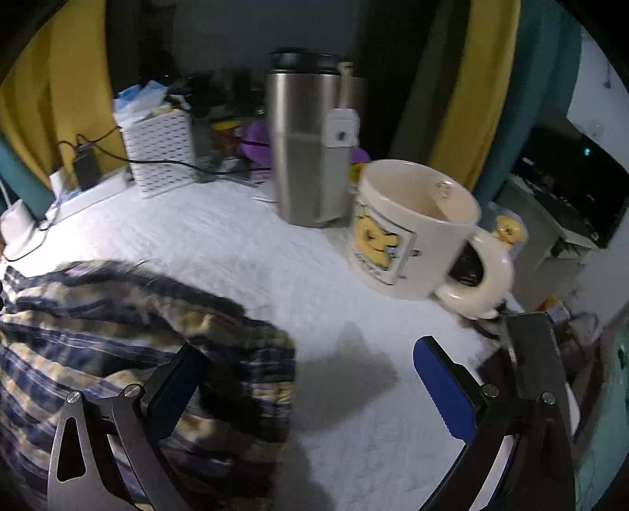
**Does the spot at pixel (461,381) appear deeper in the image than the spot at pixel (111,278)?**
no

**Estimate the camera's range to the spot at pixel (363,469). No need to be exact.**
4 inches

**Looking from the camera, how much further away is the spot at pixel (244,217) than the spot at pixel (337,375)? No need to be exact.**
4 inches

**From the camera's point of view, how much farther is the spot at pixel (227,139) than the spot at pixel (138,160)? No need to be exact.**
4 inches

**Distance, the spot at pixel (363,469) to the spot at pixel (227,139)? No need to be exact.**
17 inches

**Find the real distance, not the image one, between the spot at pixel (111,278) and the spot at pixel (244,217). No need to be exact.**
6 inches

